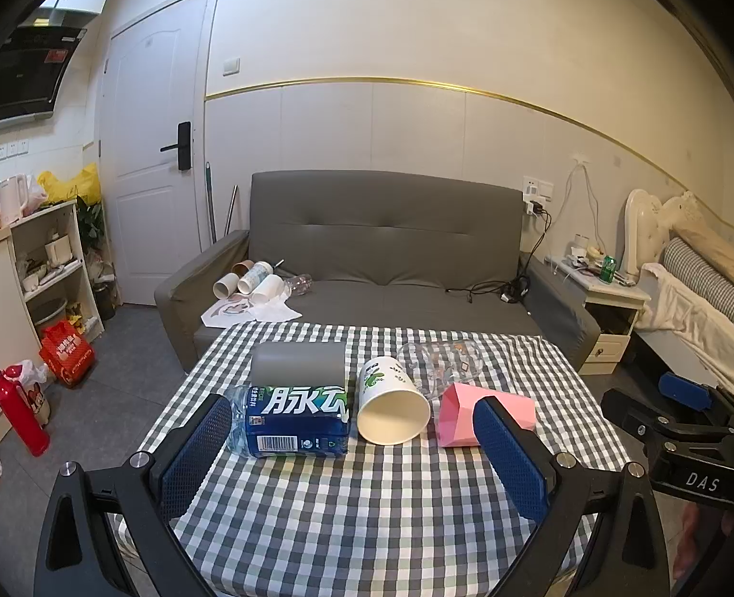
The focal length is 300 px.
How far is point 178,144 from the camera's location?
1093 millimetres

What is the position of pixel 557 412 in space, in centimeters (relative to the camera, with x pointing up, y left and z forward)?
(-14.3, -25.0, 30.5)

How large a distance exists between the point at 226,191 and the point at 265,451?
51.78 inches

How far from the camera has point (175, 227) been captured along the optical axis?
51.03 inches

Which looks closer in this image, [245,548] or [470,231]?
[245,548]

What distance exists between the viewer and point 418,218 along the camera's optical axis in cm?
112.2

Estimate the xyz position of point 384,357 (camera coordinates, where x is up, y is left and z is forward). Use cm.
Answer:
(-6.6, -2.0, 32.4)

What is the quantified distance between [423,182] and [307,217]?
1.598 ft

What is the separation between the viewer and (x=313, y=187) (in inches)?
43.91

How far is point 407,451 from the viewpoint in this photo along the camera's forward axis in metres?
0.26

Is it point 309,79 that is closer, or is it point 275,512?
point 275,512

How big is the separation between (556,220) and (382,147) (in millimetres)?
880

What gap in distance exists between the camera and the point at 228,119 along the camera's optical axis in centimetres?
106.7

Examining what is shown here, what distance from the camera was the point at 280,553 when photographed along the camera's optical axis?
15.6cm

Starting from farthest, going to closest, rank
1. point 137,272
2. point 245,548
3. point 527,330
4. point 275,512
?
point 137,272, point 527,330, point 275,512, point 245,548

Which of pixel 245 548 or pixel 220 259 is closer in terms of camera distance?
pixel 245 548

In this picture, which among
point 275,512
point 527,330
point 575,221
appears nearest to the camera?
point 275,512

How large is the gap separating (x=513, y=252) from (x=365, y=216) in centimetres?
63.9

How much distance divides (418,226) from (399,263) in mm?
166

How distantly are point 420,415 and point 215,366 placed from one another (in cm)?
27.7

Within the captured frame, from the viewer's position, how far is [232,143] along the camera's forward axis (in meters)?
1.12

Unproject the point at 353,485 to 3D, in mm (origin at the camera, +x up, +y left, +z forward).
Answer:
(-167, 10, 226)

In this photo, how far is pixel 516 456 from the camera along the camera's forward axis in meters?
0.07
